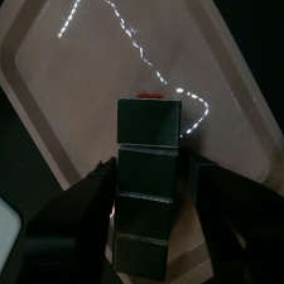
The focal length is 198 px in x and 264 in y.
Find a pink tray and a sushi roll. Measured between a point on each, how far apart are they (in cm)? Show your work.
Pink tray: pixel (54, 54), depth ≈ 16.2 cm
Sushi roll: pixel (149, 206), depth ≈ 12.0 cm
Difference in the image plane ≈ 11.3 cm
Depth difference = 16.2 - 12.0 = 4.2 cm
Straight-line distance = √(difference in the image plane² + depth difference²) = √(11.3² + 4.2²) = 12.1 cm
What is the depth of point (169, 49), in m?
0.150
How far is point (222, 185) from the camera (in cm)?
9.2
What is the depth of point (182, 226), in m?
0.165
